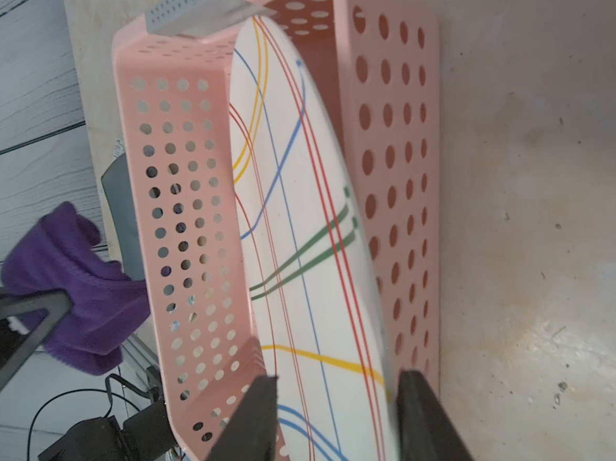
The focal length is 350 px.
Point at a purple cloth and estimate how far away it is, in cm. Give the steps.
Position in the image: (51, 260)
Edges: (25, 235), (120, 344)
Size in the image = √((120 - 25)² + (344 - 235)²) = 145 px
Physical size ≈ 10.3 cm
Distance = focal length · physical size / size in the image = 350 · 10.3 / 145 = 24.9 cm
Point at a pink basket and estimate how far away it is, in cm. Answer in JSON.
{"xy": [364, 36], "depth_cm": 11.2}
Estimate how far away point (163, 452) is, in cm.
46.8
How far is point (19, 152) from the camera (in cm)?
58.4
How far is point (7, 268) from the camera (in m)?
0.25
